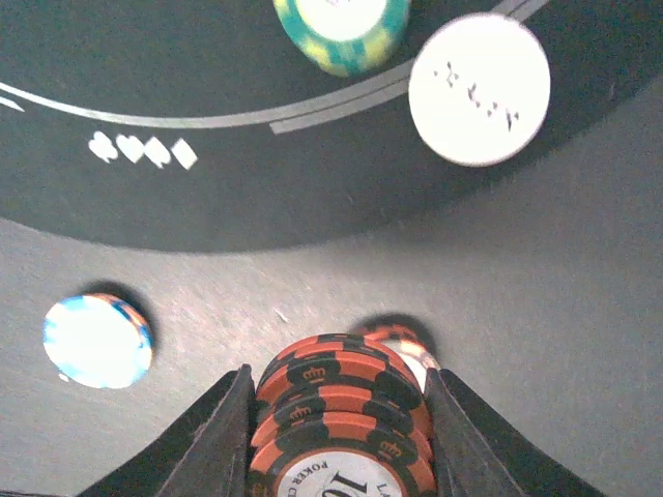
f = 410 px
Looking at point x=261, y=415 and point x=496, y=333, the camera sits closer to point x=261, y=415.
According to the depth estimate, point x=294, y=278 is 163 millimetres from the camera.
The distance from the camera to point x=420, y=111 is 142 millimetres.
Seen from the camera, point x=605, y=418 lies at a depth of 168 millimetres.
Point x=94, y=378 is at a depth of 169 millimetres.
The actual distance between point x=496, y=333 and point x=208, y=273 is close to 119 millimetres.
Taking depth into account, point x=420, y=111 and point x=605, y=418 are 148 millimetres apart.
